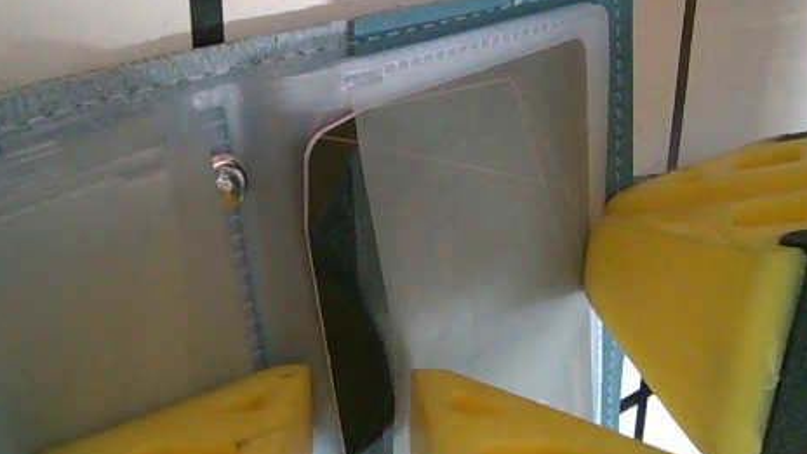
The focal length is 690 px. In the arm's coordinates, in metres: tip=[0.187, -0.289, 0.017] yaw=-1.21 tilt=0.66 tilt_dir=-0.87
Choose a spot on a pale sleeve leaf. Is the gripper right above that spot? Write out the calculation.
Pale sleeve leaf: pixel (475, 216)
Spot straight below the gripper: (345, 387)
Offset right in the picture ≈ 0.025 m
Offset up in the picture ≈ 0.020 m
Picture right, in the arm's axes = (cos(yaw), sin(yaw)) = (cos(-1.21), sin(-1.21)) = (0.353, -0.936)
Picture up, in the arm's axes = (-sin(yaw), cos(yaw)) = (0.936, 0.353)
Move = offset right × picture right + offset up × picture up = 0.025 × (0.353, -0.936) + 0.020 × (0.936, 0.353) = (0.028, -0.016) m
Target = tip + move = (0.187, -0.289) + (0.028, -0.016) = (0.215, -0.305) m
Distance to move = √(0.028² + (-0.016)²) = 0.032 m
Lined up (within 0.02 m)? 0.032 ≥ 0.02, so no
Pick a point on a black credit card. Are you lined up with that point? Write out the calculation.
Black credit card: pixel (343, 303)
Spot straight below the gripper: (345, 387)
Offset right in the picture ≈ 0.000 m
Offset up in the picture ≈ 0.012 m
Picture right, in the arm's axes = (cos(yaw), sin(yaw)) = (cos(-1.21), sin(-1.21)) = (0.353, -0.936)
Picture up, in the arm's axes = (-sin(yaw), cos(yaw)) = (0.936, 0.353)
Move = offset right × picture right + offset up × picture up = 0.000 × (0.353, -0.936) + 0.012 × (0.936, 0.353) = (0.011, 0.004) m
Target = tip + move = (0.187, -0.289) + (0.011, 0.004) = (0.198, -0.285) m
Distance to move = √(0.011² + 0.004²) = 0.012 m
Lined up (within 0.02 m)? 0.012 < 0.02, so yes
